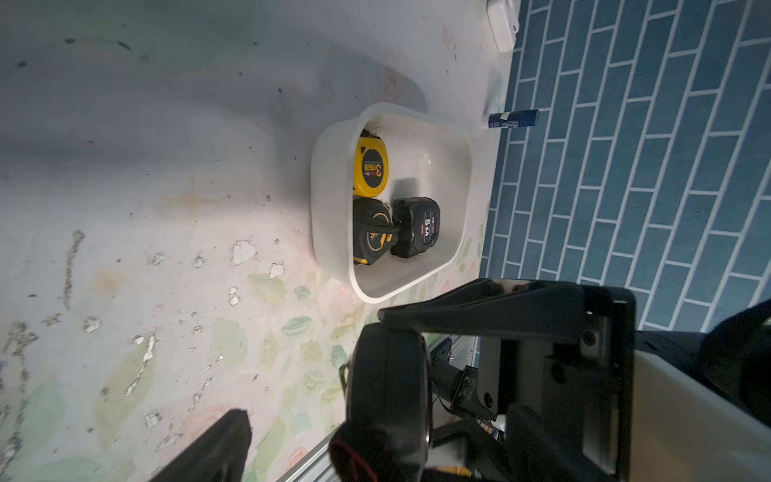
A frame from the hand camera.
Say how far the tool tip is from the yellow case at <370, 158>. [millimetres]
220

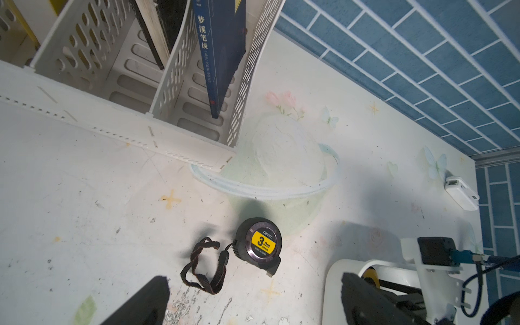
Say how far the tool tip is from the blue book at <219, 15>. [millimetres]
193

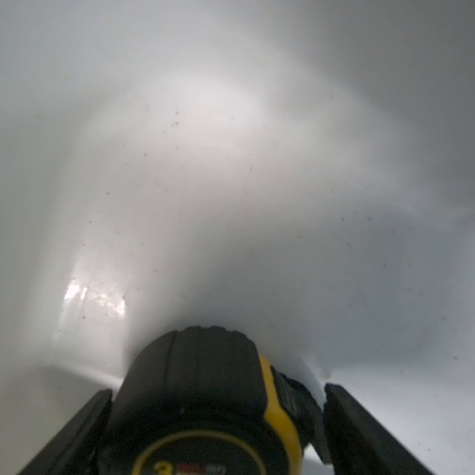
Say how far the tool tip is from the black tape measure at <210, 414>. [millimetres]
28

